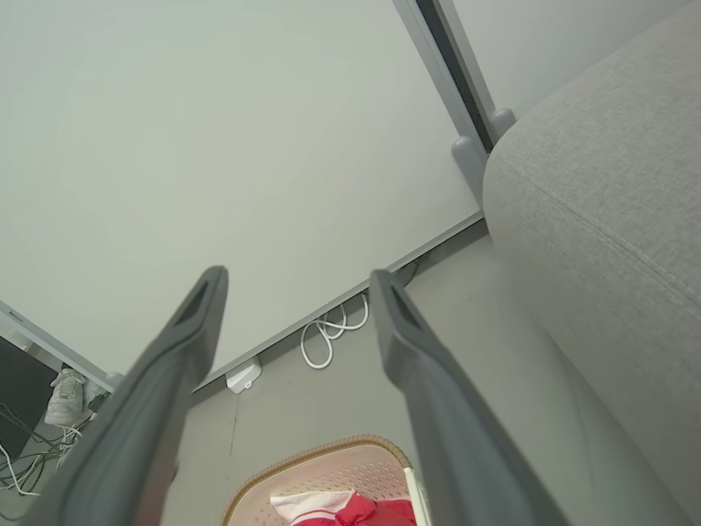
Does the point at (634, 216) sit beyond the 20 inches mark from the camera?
no
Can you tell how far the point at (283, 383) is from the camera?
0.832 meters
